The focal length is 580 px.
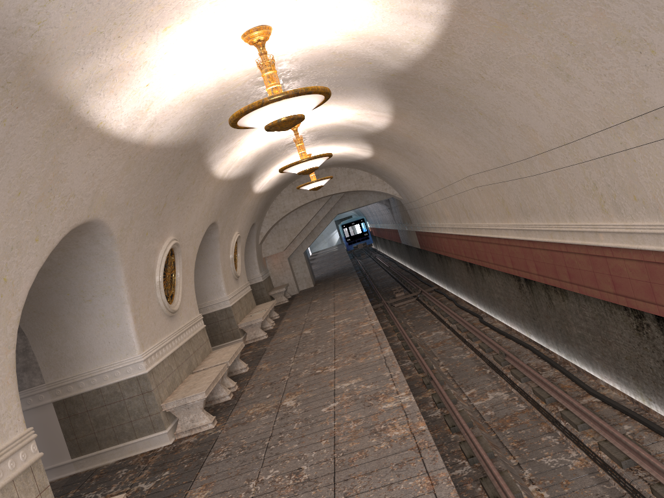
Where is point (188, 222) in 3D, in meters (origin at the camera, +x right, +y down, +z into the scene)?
(-2.43, -0.46, 9.75)

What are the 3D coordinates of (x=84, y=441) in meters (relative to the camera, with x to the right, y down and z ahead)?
(-3.20, 2.49, 7.43)

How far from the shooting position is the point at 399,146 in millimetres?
12395

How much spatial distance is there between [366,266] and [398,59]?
30376 millimetres

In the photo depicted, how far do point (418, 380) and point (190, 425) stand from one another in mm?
4317

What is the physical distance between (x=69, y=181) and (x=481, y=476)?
5.12 metres

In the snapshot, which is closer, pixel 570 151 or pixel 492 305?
pixel 570 151

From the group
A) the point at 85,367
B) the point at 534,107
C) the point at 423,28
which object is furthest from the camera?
the point at 85,367

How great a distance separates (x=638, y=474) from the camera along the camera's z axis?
17.7 feet

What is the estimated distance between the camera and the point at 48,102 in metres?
4.09

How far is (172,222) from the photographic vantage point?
8.78m

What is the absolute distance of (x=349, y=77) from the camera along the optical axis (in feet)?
25.1

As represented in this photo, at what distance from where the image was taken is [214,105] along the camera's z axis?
22.8 feet

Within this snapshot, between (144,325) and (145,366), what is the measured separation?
1.97ft

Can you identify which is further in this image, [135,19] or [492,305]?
[492,305]

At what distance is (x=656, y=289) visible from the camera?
17.8 feet

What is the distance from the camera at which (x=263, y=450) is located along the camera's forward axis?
6106mm

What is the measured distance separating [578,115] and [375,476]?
370 cm

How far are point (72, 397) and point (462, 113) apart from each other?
6.33 meters

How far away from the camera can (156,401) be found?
7.41 metres

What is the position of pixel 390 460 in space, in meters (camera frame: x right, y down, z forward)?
(0.50, 1.81, 4.92)

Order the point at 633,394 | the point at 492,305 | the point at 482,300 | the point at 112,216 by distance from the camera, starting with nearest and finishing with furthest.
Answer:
the point at 112,216, the point at 633,394, the point at 492,305, the point at 482,300

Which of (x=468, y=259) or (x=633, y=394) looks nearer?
(x=633, y=394)
